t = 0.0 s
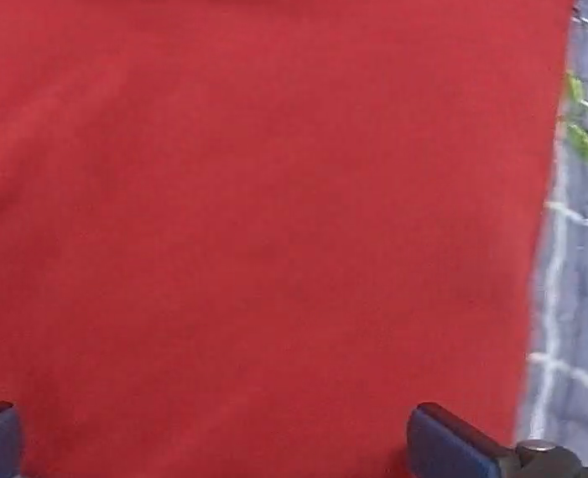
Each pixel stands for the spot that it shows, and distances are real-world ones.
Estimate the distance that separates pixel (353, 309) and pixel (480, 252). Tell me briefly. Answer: Roughly 51 mm.
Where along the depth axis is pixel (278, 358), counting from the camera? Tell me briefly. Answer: Its depth is about 189 mm.
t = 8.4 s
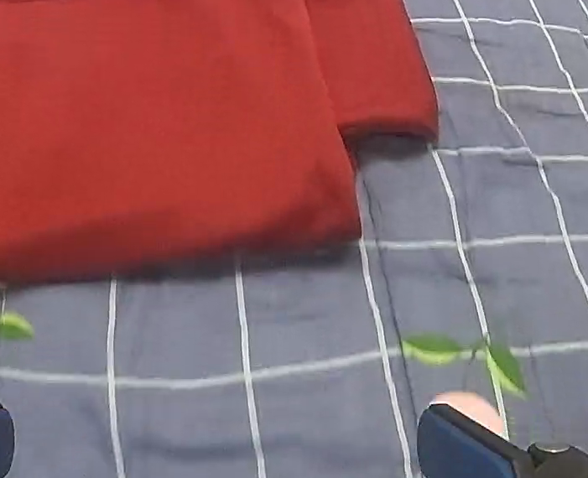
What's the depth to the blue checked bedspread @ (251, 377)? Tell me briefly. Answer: Maybe 306 mm.
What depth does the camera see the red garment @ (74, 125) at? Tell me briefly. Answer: Roughly 379 mm.
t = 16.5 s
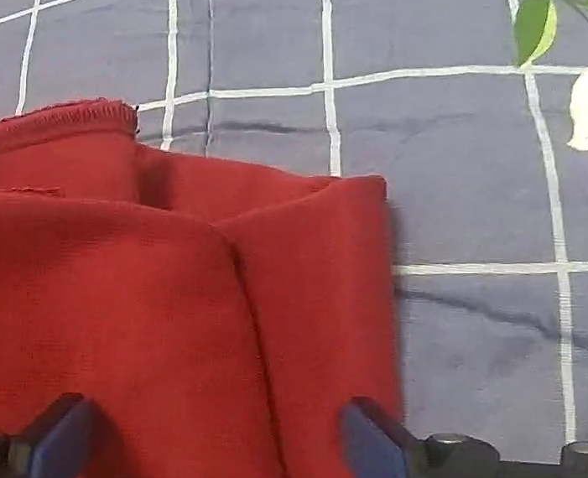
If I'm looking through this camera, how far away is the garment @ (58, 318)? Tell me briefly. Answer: Close to 141 mm.
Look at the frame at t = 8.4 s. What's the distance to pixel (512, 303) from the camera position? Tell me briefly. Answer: Roughly 328 mm from the viewpoint.
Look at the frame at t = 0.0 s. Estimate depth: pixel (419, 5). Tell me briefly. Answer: 274 mm.
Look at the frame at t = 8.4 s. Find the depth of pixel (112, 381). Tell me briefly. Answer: Roughly 301 mm from the viewpoint.
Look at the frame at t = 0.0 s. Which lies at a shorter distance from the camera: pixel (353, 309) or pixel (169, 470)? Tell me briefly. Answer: Pixel (169, 470), by the look of it.
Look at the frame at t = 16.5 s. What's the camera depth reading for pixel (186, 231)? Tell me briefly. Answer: The depth is 148 mm.
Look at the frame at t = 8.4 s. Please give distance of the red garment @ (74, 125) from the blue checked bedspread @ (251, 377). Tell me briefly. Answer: Around 199 mm.
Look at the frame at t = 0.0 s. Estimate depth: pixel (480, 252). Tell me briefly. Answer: Pixel (480, 252) sits about 211 mm away.
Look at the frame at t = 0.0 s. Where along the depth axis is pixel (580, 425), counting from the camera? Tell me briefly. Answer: Maybe 193 mm.
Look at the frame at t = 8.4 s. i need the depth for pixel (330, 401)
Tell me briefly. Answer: Roughly 300 mm.
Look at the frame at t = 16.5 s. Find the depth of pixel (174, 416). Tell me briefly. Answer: Somewhere near 138 mm.
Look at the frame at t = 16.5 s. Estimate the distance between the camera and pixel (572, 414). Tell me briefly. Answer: 162 mm or so.
